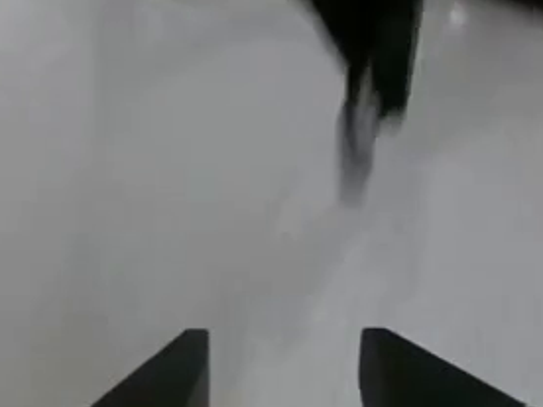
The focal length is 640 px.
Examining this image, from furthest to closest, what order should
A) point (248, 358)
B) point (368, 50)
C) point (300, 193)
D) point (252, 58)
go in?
1. point (252, 58)
2. point (300, 193)
3. point (248, 358)
4. point (368, 50)

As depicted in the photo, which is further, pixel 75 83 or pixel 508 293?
pixel 75 83

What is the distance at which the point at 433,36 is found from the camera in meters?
0.47

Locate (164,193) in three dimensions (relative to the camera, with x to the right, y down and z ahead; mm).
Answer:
(-51, -4, 296)

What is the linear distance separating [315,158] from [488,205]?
0.315 ft

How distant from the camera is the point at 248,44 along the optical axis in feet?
1.34

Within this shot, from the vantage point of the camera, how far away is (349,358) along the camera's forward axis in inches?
10.06

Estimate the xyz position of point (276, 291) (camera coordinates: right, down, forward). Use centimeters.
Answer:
(0.2, 3.8, 27.0)

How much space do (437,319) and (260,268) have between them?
0.08 metres

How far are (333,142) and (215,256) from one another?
0.373ft

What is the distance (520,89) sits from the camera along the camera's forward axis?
44.9 cm

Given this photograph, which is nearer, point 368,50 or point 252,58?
point 368,50

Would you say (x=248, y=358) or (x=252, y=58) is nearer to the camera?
(x=248, y=358)

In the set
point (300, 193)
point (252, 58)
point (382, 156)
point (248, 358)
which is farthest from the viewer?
point (252, 58)

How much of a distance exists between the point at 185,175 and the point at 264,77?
106 millimetres

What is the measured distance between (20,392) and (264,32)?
289 millimetres

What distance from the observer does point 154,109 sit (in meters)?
0.34

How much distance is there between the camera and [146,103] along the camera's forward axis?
1.120ft

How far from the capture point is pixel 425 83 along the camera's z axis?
0.42 metres

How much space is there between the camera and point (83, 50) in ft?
1.19

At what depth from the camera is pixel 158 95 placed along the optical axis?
34.9cm

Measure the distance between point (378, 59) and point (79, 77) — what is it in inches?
8.20

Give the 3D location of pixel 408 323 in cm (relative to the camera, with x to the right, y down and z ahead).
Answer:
(5.8, 5.2, 27.6)
